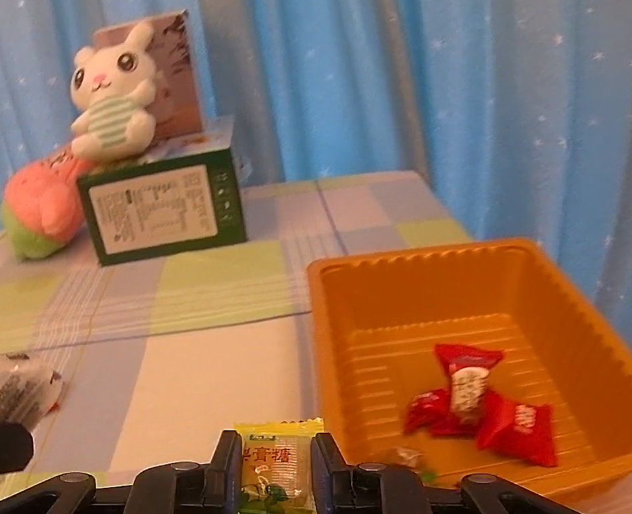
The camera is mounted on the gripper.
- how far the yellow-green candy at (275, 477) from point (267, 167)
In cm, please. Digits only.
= 78.0
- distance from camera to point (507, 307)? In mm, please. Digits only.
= 448
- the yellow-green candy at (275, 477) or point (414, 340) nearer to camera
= yellow-green candy at (275, 477)
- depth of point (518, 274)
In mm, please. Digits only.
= 439
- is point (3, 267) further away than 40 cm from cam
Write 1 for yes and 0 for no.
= 1
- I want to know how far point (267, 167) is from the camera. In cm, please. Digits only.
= 87.0
